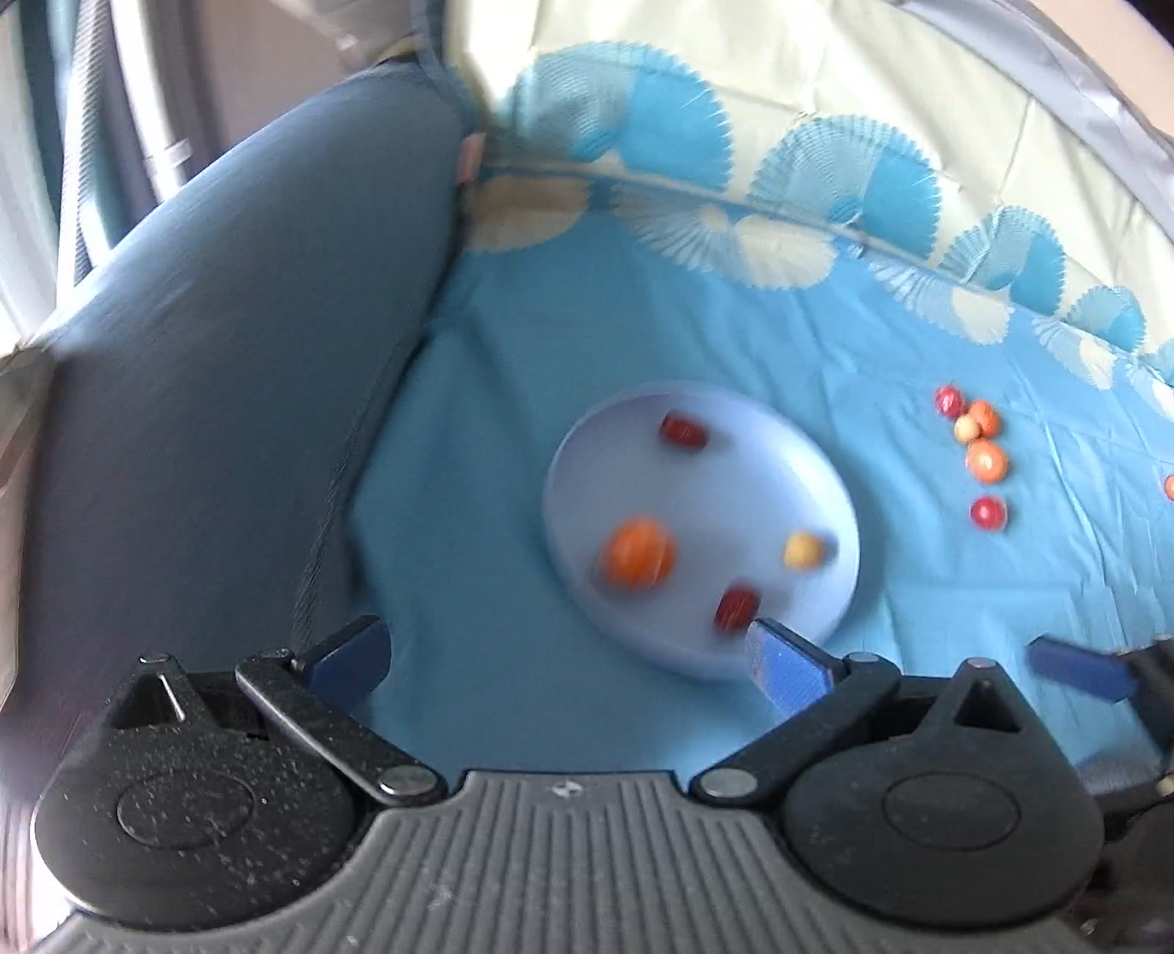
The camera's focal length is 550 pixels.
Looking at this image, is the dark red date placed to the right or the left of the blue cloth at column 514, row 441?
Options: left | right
right
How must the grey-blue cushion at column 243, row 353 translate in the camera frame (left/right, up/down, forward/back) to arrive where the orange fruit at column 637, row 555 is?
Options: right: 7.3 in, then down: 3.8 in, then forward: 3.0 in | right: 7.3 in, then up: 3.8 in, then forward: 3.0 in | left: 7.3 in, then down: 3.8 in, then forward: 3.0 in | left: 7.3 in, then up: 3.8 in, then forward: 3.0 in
right: 7.3 in, then down: 3.8 in, then forward: 3.0 in
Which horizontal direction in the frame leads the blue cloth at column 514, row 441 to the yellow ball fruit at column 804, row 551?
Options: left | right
right
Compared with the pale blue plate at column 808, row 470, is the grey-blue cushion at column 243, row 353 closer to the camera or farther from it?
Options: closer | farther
closer
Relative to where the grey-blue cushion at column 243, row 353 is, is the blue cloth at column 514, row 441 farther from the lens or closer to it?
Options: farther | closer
farther
